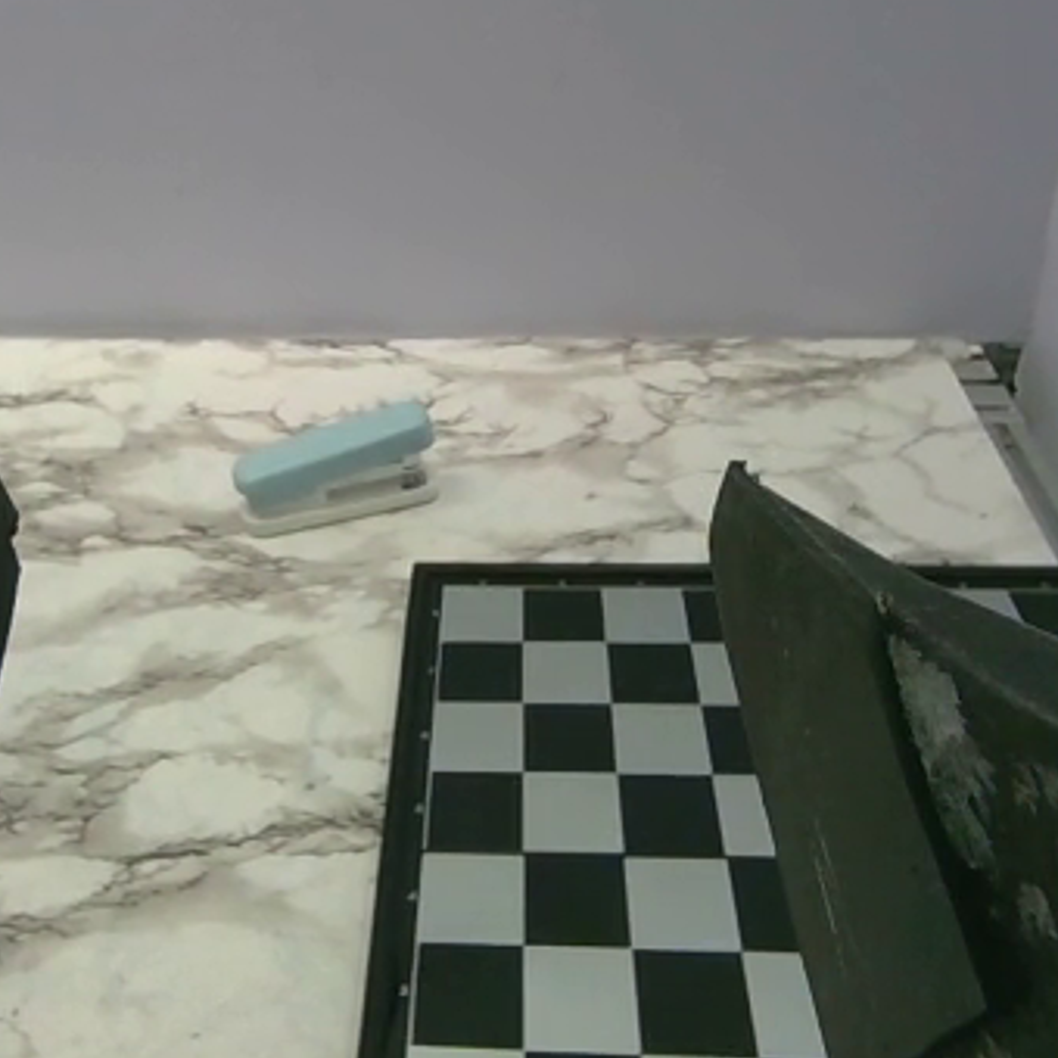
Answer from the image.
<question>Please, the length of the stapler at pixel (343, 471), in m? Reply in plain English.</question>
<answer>My estimate is 0.095 m.</answer>
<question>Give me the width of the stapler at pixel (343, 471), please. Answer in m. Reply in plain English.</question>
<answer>About 0.052 m, judging by the image.</answer>
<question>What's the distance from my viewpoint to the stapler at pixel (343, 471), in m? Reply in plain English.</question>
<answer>Estimated at 0.625 m.</answer>
